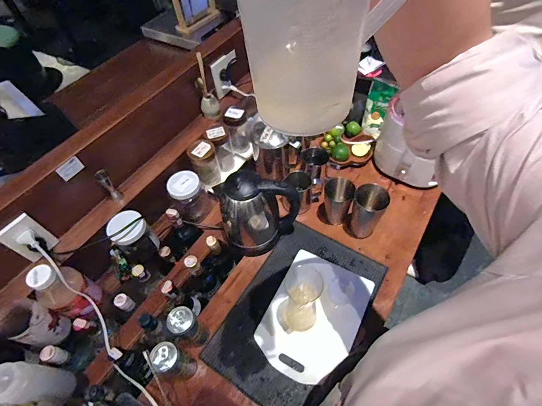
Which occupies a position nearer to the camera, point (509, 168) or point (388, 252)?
point (509, 168)

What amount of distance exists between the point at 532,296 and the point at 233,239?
2.217 feet

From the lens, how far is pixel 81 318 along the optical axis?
0.699 m

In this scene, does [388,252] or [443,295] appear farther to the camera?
[443,295]

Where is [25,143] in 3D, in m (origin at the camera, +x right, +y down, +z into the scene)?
(-0.724, -0.176, 0.910)

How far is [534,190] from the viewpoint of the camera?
0.694 ft

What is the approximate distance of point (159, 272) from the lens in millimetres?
858

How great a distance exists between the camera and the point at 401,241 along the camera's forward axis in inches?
32.66

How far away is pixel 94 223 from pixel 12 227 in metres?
0.166

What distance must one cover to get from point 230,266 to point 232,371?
0.289 meters

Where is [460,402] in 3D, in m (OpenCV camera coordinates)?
(0.136, 0.144, 0.218)

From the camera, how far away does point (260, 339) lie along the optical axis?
711 mm

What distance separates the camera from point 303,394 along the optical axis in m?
0.649

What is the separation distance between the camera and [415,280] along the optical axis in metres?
1.393

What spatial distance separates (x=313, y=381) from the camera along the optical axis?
25.71 inches

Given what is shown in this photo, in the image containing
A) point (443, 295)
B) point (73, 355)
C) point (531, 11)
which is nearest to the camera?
point (531, 11)

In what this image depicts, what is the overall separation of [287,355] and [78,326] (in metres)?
0.470

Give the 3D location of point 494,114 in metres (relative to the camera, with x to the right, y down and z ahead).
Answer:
(0.168, -0.066, 0.228)

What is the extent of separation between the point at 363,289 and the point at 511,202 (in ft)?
1.875

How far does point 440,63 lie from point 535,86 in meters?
0.070

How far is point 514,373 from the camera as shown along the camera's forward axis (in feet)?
0.646

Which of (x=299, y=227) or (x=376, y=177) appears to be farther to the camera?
(x=376, y=177)

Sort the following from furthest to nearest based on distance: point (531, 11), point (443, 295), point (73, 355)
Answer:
point (443, 295) → point (73, 355) → point (531, 11)
